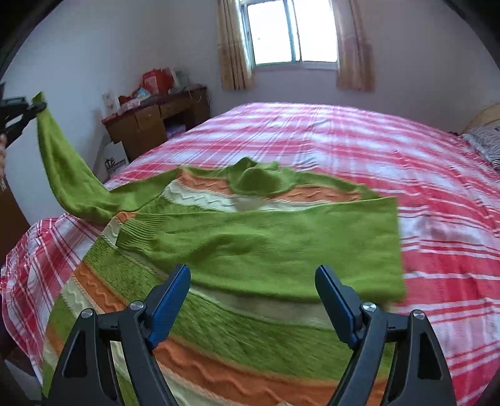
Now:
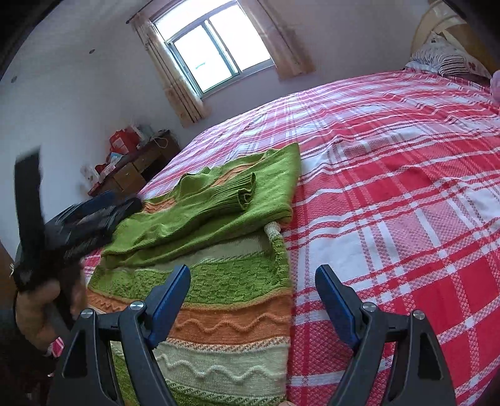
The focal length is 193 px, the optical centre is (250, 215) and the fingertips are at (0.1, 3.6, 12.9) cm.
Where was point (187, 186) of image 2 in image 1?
[256, 180]
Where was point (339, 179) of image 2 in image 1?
[429, 264]
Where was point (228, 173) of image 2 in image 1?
[312, 189]
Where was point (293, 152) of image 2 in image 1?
[394, 209]
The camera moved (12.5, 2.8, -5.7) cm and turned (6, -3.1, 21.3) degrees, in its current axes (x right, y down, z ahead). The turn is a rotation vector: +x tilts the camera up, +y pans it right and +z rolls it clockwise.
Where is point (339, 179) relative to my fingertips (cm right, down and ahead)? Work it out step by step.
In image 1: (429, 264)
Lens distortion: too large to triangulate
Estimated depth ≈ 18.2 cm
Right of the camera ≈ 9.2 cm
Down from the camera ≈ -3.7 cm
From the fingertips = (right, down, depth) - fingertips = (9.2, -3.7, 18.2) - (0.1, 3.6, 12.9) = (9.1, -7.3, 5.3) cm
Between the fingers? no
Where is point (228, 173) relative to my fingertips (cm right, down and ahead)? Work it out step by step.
In image 1: (312, 189)
Lens distortion: small
With the camera's turn undone = (312, 189) rotated by (-6, 3.1, -21.3) degrees = (312, 186)
Parallax in x = 312 - 228 = 84 px
Pixels from centre = 312 - 250 = 62 px
Depth = (focal length · move right - pixels from centre · move ahead) / parallax = (193 · 12.5 - 62 · (-5.7)) / 84 = (2412.5 - (-353.4)) / 84 = 2765.9 / 84 = 32.9 cm
Right of the camera ≈ -3.9 cm
Down from the camera ≈ -7.3 cm
From the fingertips = (right, down, depth) - fingertips = (-3.9, -7.3, 32.9) - (0.1, 3.6, 12.9) = (-4.0, -10.9, 20.0) cm
Between the fingers? no
